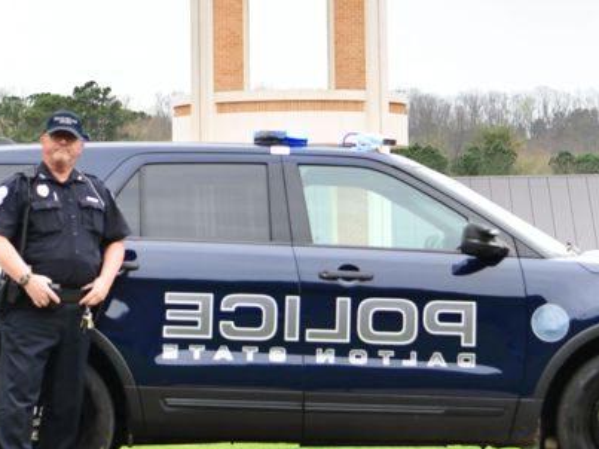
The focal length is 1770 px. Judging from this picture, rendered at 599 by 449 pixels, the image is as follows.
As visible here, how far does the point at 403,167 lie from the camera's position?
8844mm

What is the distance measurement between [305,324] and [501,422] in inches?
41.6

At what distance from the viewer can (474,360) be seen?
8496 mm

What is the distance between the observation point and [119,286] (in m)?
8.53

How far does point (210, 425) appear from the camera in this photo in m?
8.50

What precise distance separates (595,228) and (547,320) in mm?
37190

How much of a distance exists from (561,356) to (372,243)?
1071 millimetres

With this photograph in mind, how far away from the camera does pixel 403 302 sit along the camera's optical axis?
848 cm

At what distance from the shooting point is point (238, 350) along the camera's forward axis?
8.47 meters

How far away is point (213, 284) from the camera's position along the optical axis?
8477 millimetres

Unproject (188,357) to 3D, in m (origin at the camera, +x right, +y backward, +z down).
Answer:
(-0.53, -8.47, 0.64)

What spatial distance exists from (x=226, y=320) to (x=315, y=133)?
92.7 feet

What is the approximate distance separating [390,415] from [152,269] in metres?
1.34

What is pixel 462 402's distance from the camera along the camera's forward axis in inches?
333

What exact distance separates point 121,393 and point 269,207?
3.85 ft

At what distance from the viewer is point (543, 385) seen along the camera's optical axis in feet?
27.8

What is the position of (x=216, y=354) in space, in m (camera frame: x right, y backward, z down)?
(-0.40, -8.47, 0.62)

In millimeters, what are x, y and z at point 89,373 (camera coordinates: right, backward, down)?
(-1016, -8547, 724)
